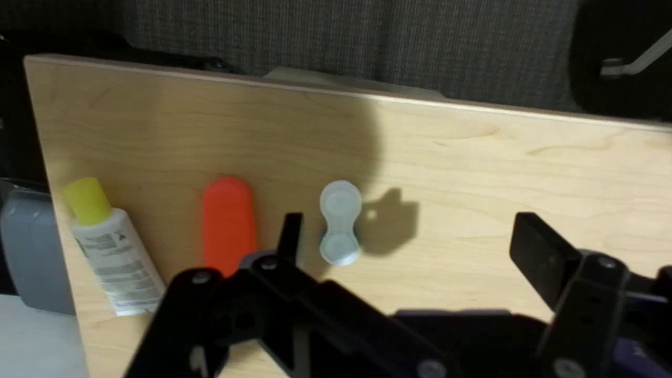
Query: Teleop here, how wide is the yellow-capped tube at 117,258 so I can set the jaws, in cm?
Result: 4.0 centimeters.
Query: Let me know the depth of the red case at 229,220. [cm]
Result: 27.6 centimeters.
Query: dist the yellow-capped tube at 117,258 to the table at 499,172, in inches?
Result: 11.3 inches.
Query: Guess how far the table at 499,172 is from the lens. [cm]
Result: 28.0 centimeters.
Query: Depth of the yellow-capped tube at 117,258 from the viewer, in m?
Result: 0.283 meters.
